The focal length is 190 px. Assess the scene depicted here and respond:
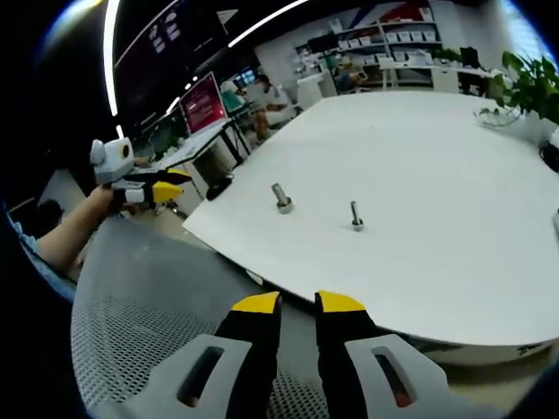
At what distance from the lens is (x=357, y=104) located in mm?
810

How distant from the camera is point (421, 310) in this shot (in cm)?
16.9

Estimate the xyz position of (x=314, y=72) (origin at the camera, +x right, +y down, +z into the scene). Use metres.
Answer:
(0.749, -3.077, 3.376)

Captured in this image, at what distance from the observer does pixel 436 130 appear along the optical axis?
0.409m

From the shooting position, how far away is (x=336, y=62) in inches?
123.94

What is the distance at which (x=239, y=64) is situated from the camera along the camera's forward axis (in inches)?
150.20

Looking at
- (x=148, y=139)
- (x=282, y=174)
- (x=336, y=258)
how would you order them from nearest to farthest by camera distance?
(x=336, y=258) → (x=282, y=174) → (x=148, y=139)

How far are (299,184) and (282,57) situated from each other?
4.809m

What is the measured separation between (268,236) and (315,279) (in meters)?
0.152

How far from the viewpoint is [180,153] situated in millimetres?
853

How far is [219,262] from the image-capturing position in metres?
0.407

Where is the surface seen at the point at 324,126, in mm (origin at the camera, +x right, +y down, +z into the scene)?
(187, -349, 729)

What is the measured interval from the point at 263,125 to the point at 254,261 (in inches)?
105.16

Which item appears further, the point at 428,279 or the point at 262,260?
the point at 262,260

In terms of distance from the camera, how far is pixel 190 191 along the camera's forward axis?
247.2 centimetres

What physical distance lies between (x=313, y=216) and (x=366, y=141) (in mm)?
320

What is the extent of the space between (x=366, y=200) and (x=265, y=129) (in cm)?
265.4

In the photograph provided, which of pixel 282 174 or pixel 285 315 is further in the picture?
pixel 282 174

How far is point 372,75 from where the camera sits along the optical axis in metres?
3.241

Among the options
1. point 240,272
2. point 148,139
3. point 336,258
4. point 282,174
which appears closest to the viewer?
point 336,258

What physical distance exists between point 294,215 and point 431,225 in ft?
0.914

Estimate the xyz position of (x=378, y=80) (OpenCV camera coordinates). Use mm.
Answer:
(2263, -3045, 3220)
